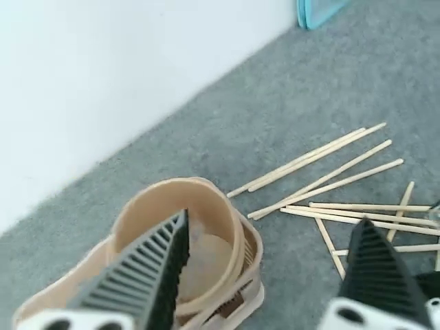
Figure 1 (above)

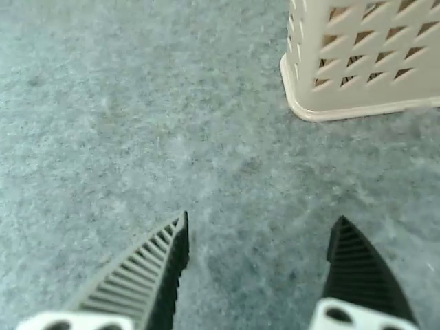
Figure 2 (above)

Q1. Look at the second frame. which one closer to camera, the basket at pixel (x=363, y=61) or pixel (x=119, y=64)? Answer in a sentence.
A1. In the comparison between the basket at pixel (x=363, y=61) and pixel (x=119, y=64), the closer to the camera is the basket at pixel (x=363, y=61).

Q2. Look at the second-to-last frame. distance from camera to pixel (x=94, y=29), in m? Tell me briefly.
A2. The depth of pixel (x=94, y=29) is 0.344 m.

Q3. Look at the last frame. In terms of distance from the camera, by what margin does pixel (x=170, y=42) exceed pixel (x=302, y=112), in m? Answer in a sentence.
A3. Subtracting the depth of pixel (x=302, y=112) from that of pixel (x=170, y=42) gives 0.049 m.

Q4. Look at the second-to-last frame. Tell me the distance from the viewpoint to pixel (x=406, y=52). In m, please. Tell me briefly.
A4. In camera coordinates, pixel (x=406, y=52) has a depth of 0.395 m.

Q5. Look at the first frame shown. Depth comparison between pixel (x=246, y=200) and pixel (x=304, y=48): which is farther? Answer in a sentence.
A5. Of pixel (x=246, y=200) and pixel (x=304, y=48), the more remote from the camera is pixel (x=304, y=48).

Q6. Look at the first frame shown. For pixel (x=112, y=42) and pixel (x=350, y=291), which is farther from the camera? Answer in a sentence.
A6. Of pixel (x=112, y=42) and pixel (x=350, y=291), the one sitting further away is pixel (x=112, y=42).

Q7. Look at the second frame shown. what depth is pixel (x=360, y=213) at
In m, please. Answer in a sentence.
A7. From where the picture was taken, pixel (x=360, y=213) is about 0.159 m away.

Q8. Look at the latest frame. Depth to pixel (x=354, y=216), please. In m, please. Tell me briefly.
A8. The scene depth at pixel (x=354, y=216) is 0.159 m.

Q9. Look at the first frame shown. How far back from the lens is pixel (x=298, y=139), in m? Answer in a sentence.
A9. Relative to the camera, pixel (x=298, y=139) sits at a depth of 0.357 m.

